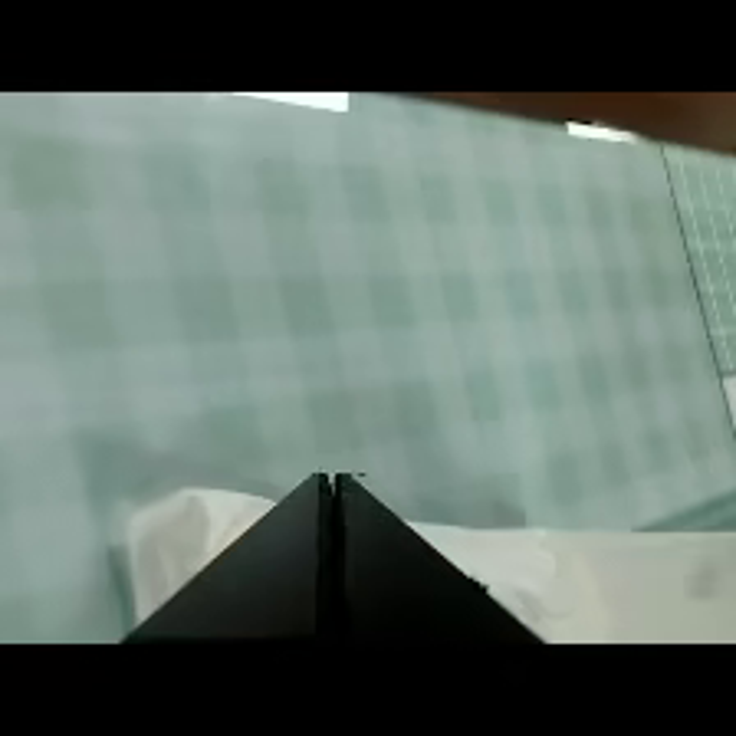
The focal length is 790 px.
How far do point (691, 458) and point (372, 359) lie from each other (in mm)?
414

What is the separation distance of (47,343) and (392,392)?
240 mm

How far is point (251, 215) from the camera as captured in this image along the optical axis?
0.500m

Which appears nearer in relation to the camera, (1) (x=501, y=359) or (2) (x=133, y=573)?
(2) (x=133, y=573)

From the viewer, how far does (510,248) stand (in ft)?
2.173

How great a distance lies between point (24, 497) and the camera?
15.52 inches

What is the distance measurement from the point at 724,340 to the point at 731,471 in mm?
149

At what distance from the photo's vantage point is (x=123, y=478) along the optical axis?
16.79 inches

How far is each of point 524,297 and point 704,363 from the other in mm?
295

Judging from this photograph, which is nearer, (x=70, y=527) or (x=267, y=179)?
(x=70, y=527)

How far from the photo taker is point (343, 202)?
551 mm

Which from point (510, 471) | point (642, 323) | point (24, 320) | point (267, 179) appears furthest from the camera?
point (642, 323)

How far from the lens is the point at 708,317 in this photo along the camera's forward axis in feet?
2.824

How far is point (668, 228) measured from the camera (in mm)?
841

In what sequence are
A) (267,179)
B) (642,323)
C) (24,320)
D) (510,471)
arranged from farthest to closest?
(642,323) > (510,471) > (267,179) > (24,320)

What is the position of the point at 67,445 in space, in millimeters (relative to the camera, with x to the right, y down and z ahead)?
(-143, 34, 410)

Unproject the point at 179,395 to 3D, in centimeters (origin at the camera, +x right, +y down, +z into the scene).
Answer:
(-9.4, 0.9, 45.3)

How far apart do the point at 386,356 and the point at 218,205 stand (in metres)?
0.157

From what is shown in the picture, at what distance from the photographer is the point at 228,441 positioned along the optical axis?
470mm

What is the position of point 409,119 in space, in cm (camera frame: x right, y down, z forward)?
(5.1, -20.0, 60.6)

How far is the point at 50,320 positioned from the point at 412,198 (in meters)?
0.294

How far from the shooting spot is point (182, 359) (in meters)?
0.458

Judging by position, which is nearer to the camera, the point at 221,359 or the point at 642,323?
the point at 221,359
